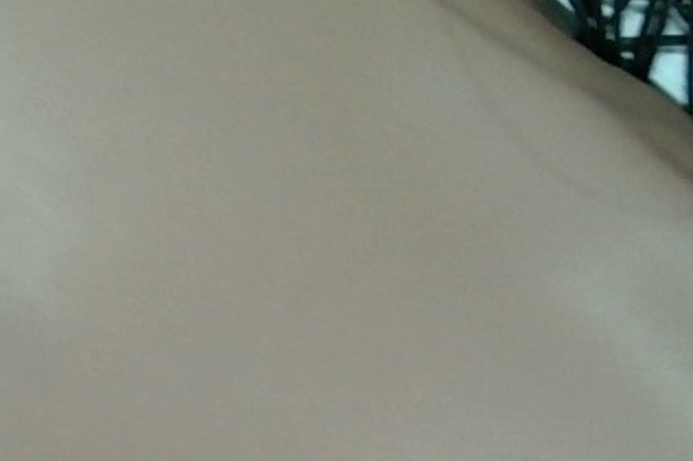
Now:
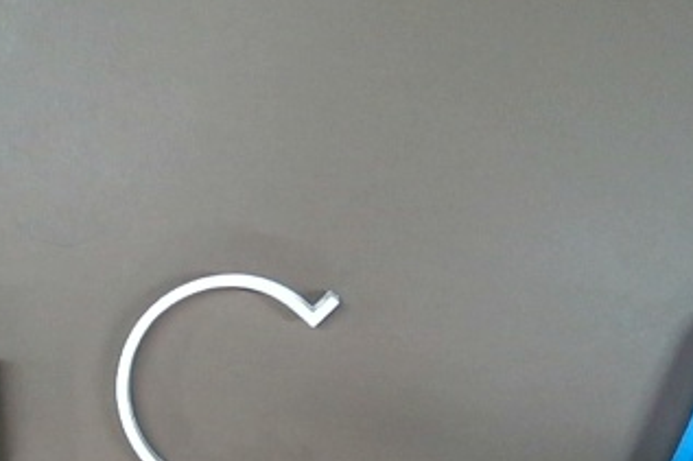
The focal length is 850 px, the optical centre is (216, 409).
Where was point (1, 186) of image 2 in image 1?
out of view
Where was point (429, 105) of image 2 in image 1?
[101, 327]
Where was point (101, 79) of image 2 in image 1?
out of view
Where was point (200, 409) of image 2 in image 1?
out of view
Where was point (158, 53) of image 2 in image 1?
out of view
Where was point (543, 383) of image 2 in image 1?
out of view
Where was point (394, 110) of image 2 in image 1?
[53, 315]
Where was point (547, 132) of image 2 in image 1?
[248, 421]
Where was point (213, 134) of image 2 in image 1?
out of view
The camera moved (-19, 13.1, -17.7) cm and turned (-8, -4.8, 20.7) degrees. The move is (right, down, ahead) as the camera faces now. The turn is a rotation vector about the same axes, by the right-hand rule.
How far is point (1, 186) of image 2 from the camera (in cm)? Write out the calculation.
In image 1: out of view, so can't triangulate
Depth by eye: about 59.9 cm
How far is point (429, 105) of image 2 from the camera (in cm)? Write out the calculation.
In image 1: (101, 327)
Lens distortion: small
Corrected for the turn = (101, 327) rotated by (8, 4.8, -20.7) degrees = (127, 243)
Parallax in x = 127 - 429 = -302 px
Pixels from centre = 127 - 216 = -89 px
Depth = (focal length * move right - pixels from centre * move ahead) / parallax = (850 * (-19) - (-89) * (-17.7)) / (-302) = (-16150 - 1575.3) / (-302) = -17725.3 / (-302) = 58.7 cm
